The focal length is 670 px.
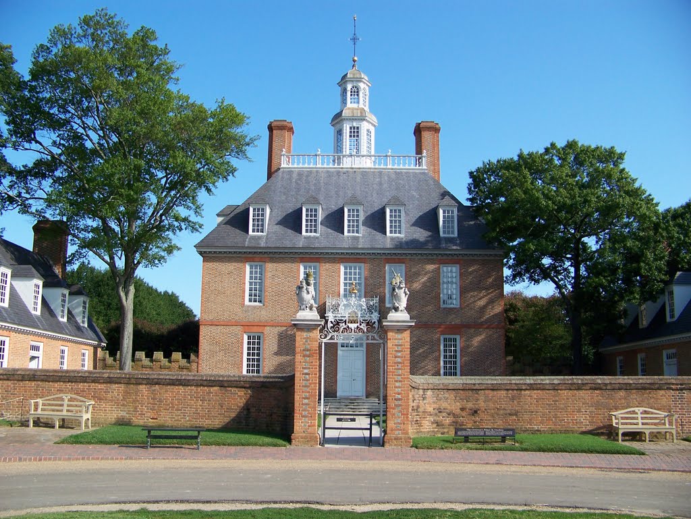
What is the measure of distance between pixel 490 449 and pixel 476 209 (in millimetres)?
15837

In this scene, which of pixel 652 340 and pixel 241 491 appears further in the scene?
pixel 652 340

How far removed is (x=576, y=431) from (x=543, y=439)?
1627 mm

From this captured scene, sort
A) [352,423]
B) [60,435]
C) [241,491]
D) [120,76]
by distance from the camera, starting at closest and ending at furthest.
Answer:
[241,491] → [60,435] → [352,423] → [120,76]

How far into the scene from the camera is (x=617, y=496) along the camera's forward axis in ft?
38.4

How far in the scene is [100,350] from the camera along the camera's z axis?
33.2 metres

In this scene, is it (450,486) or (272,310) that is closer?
(450,486)

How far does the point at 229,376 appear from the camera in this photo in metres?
19.0

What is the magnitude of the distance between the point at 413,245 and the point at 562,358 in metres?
10.3

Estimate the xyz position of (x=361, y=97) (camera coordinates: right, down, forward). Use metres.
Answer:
(0.94, -9.61, 39.97)

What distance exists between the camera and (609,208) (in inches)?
1005

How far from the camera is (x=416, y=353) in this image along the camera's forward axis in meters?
29.8

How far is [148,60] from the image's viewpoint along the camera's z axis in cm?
2867

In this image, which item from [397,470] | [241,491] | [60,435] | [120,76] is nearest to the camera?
[241,491]

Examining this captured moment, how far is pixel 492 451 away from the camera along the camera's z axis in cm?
1722

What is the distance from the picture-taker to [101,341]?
33469 mm

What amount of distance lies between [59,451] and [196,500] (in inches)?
261

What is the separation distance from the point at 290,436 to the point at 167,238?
45.7 feet

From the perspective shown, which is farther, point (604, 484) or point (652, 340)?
point (652, 340)

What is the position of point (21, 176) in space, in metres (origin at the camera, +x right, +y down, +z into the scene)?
(-13.67, -3.51, 28.47)

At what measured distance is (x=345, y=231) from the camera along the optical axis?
1224 inches

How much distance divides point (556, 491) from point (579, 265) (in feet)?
55.4

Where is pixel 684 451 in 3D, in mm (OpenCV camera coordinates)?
(8689, 4911, 17266)
